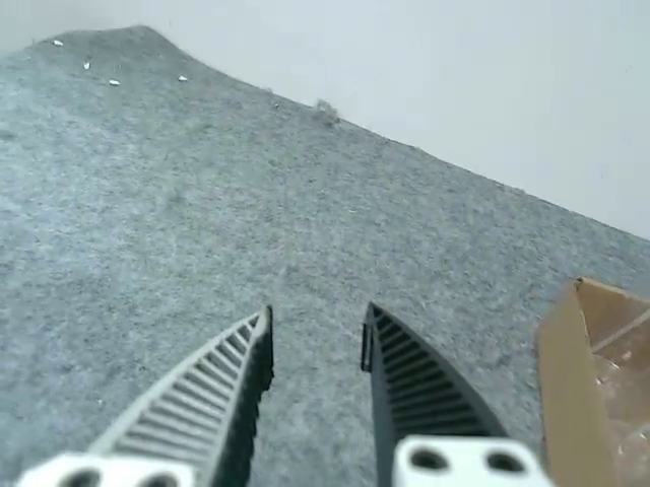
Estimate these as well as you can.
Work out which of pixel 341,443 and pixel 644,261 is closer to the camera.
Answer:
pixel 341,443
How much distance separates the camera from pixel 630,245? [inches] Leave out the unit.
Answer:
16.2
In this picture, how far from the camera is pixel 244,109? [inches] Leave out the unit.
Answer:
18.1
